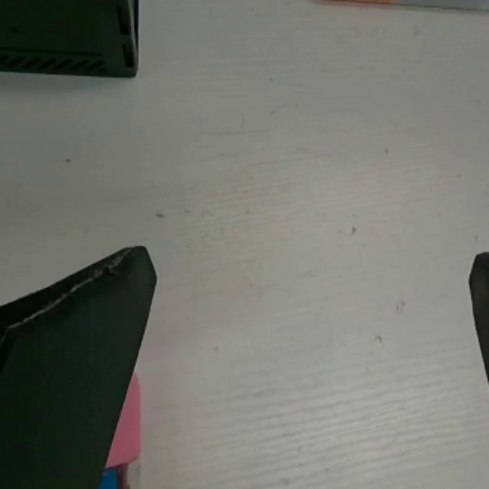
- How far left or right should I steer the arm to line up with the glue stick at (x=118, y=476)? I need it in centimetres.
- 7.6 centimetres to the left.
